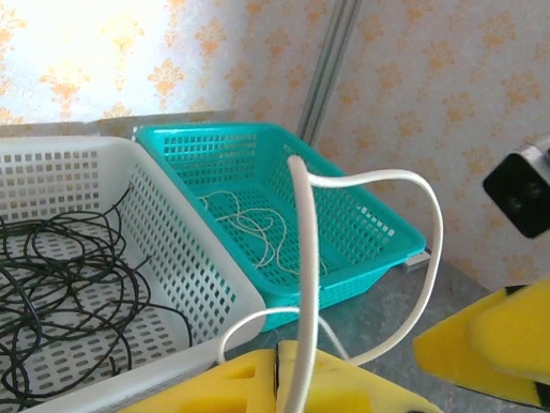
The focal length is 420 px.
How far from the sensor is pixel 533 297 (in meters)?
0.136

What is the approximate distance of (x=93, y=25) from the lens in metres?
0.516

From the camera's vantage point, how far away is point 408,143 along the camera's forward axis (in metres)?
0.771

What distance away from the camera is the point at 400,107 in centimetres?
76.6

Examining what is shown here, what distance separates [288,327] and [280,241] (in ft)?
0.527

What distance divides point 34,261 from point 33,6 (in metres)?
0.281

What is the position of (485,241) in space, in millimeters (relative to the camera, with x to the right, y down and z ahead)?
(357, 59, 708)

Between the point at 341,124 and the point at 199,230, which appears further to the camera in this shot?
the point at 341,124

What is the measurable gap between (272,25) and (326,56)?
153 mm

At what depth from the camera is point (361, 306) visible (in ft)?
1.816

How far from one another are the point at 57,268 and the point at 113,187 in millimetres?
136

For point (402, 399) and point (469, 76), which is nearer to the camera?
point (402, 399)

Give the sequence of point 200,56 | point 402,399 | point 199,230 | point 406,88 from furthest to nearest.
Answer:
point 406,88
point 200,56
point 199,230
point 402,399

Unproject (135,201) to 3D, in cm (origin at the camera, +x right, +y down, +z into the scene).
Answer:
(-17.4, -0.6, 52.5)

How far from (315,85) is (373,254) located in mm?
418

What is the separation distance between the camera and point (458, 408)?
1.492 feet

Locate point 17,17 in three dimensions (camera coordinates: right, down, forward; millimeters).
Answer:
(-281, -206, 459)

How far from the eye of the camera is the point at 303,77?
2.726 ft

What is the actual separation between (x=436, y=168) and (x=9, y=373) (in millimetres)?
676

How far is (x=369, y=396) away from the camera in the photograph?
0.225 ft

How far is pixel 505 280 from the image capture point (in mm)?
698

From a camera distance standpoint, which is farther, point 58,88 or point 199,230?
point 58,88

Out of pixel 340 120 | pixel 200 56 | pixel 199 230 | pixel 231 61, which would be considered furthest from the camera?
pixel 340 120
